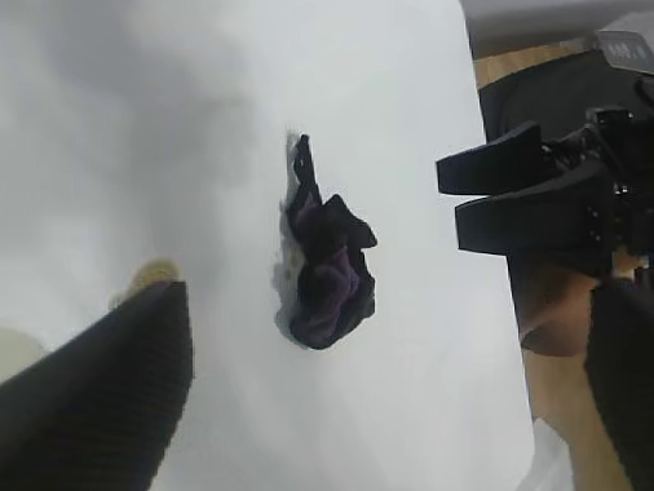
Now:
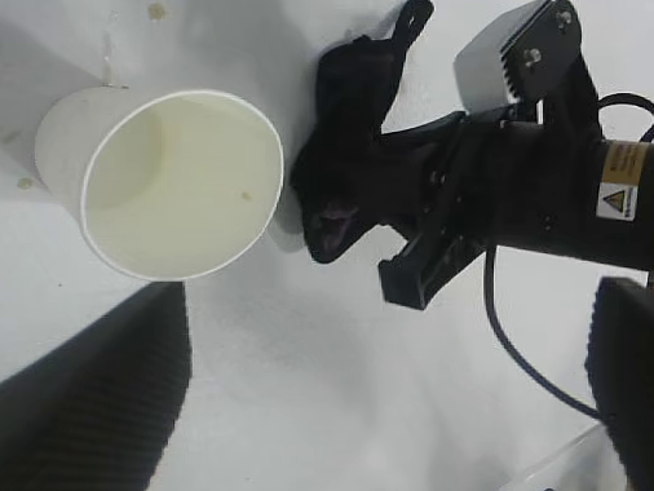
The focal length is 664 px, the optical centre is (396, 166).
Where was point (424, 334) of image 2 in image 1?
[304, 469]
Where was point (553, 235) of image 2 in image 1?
moved
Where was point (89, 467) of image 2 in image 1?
on the gripper
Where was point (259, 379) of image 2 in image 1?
out of view
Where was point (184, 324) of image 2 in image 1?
on the gripper
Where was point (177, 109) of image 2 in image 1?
out of view
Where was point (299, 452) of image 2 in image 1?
out of view
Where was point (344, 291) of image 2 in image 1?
[200, 459]
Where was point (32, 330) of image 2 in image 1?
out of view
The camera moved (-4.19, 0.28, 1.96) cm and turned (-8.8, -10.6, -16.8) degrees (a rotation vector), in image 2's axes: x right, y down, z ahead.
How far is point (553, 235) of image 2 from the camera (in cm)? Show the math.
In image 1: it moved, so can't triangulate
Depth by eye ≈ 26.2 cm
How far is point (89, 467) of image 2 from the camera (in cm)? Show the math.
In image 1: it moves with the camera, so can't triangulate
Depth by eye ≈ 8.6 cm
